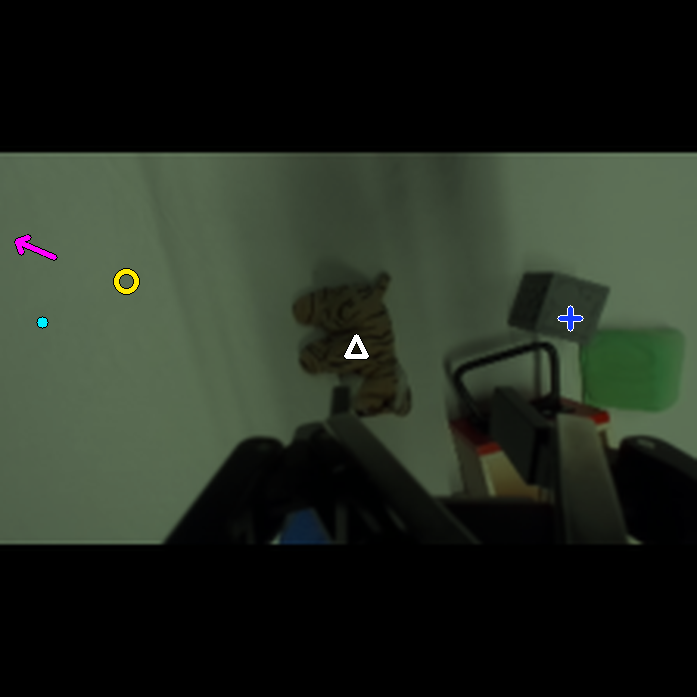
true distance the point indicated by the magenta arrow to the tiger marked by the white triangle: 0.335 m.
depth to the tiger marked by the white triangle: 0.330 m.
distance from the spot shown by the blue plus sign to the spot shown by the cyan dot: 0.502 m.
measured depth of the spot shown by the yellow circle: 0.365 m.
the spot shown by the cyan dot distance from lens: 0.367 m.
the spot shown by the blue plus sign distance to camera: 0.343 m.
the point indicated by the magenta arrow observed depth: 0.354 m.
